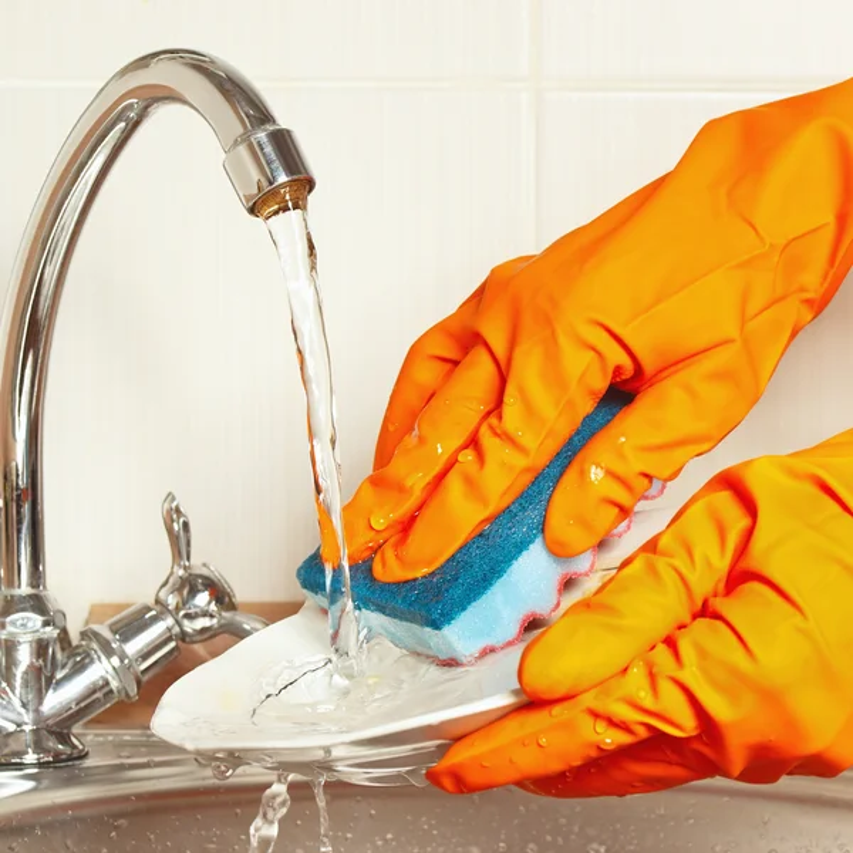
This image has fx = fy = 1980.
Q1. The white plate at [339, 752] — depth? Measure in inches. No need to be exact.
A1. around 25 in

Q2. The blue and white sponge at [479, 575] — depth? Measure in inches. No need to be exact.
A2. around 26 in

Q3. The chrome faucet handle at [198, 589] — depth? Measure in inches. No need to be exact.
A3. around 31 in

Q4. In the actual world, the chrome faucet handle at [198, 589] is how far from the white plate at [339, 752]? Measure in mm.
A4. around 170 mm

